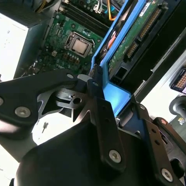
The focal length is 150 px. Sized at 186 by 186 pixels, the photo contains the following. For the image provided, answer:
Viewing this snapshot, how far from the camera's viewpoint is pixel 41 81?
0.092 meters

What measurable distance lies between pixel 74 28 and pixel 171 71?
0.318 meters

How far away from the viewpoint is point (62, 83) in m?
0.102

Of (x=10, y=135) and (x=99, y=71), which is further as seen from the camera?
(x=99, y=71)

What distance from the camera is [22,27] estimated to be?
268 millimetres

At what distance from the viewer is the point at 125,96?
126 millimetres

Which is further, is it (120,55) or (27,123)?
(120,55)

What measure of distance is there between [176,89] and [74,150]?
0.508m

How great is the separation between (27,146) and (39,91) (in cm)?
3.0

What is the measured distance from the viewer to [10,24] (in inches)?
10.50

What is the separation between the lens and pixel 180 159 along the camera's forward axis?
3.62 inches

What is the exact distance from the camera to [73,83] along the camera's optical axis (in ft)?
0.364

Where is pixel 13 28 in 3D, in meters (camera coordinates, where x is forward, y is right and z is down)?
(0.269, -0.138, -0.113)

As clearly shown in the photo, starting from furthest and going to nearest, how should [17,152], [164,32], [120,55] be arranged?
[120,55] > [164,32] > [17,152]

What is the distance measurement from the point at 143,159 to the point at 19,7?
383 millimetres

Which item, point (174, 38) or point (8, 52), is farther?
point (8, 52)

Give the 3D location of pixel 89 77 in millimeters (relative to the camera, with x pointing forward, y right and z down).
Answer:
(131, -3, -13)

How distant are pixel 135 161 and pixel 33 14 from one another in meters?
0.375

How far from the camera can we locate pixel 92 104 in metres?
0.090

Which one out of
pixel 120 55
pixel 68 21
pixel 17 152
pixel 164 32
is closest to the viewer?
pixel 17 152

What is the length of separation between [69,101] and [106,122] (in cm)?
4.3

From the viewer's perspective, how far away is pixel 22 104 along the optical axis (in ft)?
0.237

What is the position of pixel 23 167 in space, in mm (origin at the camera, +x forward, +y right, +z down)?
(54, -24, 26)
